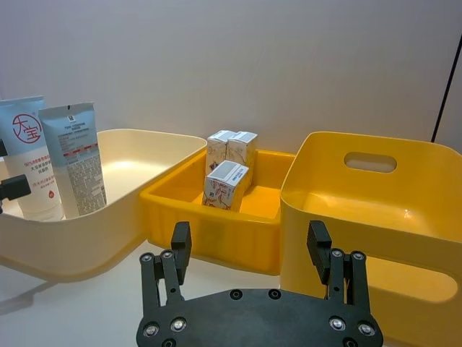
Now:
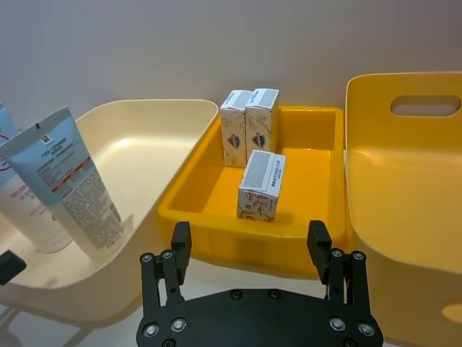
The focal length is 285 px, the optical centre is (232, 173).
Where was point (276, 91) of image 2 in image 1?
[255, 134]
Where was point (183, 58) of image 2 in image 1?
[187, 102]
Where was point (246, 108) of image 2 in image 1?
[228, 140]
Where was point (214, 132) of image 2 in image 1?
[200, 157]
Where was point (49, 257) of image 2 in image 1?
hidden
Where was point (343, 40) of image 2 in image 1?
[308, 103]
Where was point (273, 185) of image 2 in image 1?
[233, 179]
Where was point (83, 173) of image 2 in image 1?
[89, 152]
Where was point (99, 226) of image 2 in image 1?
[88, 198]
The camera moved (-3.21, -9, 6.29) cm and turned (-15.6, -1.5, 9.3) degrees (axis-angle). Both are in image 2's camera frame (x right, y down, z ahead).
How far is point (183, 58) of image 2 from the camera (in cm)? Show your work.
Same point in image 1: (187, 102)
Lens distortion: small
Without the rotation = (187, 102) rotated by (15.6, 1.5, -9.3) degrees = (171, 21)
Shift in y = 21 - 58 = -37 px
Pixels from centre = 21 - 173 = -152 px
Depth = (focal length * move down - pixels from centre * move ahead) / shift = (285 * (-9) - (-152) * 6.29) / (-37) = (-2565 - (-956.08)) / (-37) = -1608.92 / (-37) = 43.5 cm
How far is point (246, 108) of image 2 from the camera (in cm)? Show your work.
Same point in image 1: (228, 140)
Lens distortion: small
Without the rotation = (228, 140) rotated by (15.6, 1.5, -9.3) degrees = (223, 58)
Shift in y = 58 - 108 = -50 px
Pixels from centre = 58 - 173 = -115 px
Depth = (focal length * move down - pixels from centre * move ahead) / shift = (285 * (-9) - (-115) * 6.29) / (-50) = (-2565 - (-723.35)) / (-50) = -1841.65 / (-50) = 36.8 cm
